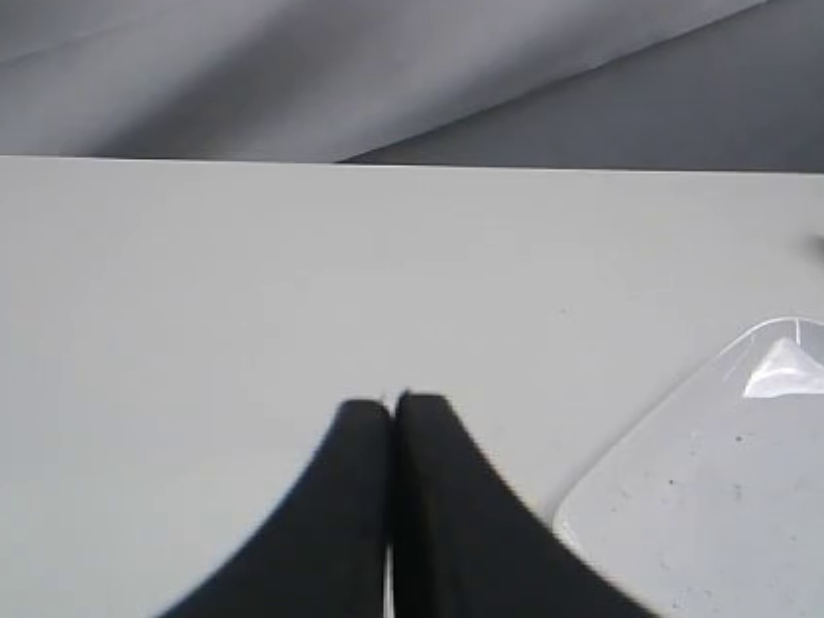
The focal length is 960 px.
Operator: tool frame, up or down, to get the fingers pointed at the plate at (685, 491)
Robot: Down
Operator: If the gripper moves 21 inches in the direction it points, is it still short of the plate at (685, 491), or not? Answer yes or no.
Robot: No
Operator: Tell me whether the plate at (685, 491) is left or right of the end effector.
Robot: right
